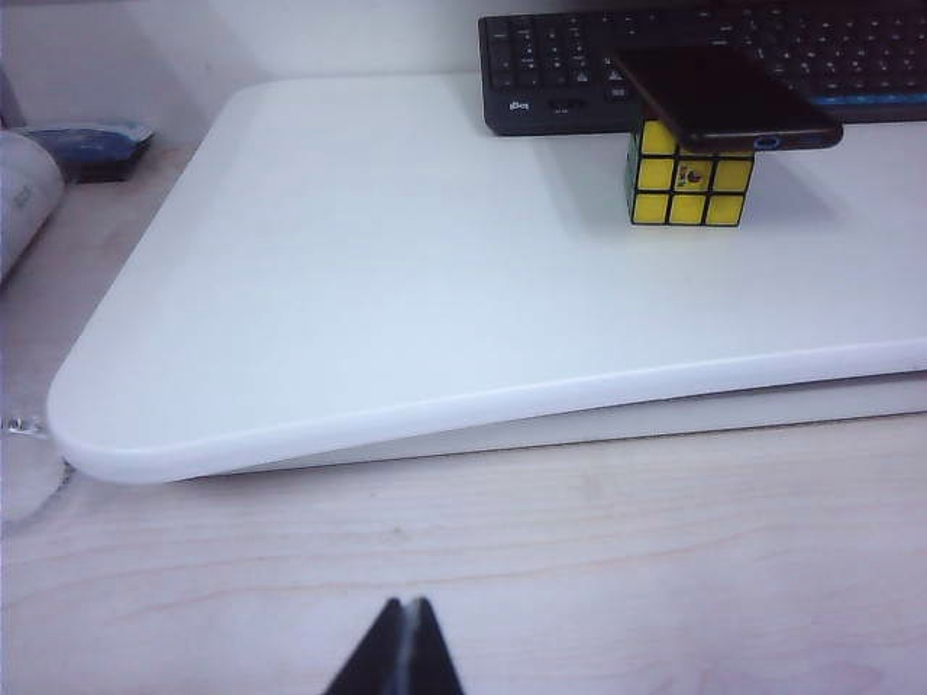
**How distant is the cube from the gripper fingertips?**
Approximately 306 mm.

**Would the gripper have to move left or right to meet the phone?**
I'd say right.

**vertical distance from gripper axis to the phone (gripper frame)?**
Go 31 mm up.

